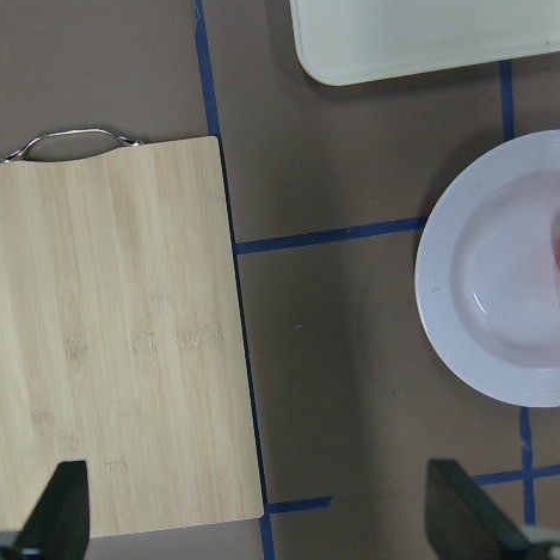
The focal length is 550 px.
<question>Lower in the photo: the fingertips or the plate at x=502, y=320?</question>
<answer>the fingertips</answer>
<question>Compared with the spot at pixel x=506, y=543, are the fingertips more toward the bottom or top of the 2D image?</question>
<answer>top</answer>
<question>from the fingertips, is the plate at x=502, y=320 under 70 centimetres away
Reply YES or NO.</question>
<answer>YES</answer>
